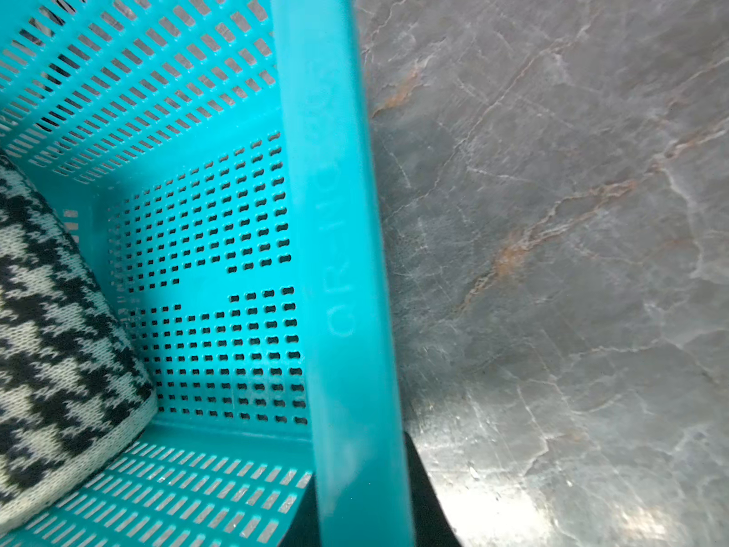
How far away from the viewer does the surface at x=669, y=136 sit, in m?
0.115
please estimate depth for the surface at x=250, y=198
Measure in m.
0.181
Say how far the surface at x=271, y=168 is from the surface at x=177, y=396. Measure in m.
0.147
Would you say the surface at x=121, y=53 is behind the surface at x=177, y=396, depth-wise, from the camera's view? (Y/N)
N
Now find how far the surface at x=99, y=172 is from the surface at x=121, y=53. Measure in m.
0.117
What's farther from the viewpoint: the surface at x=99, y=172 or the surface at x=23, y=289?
surface at x=99, y=172
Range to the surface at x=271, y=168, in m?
0.175
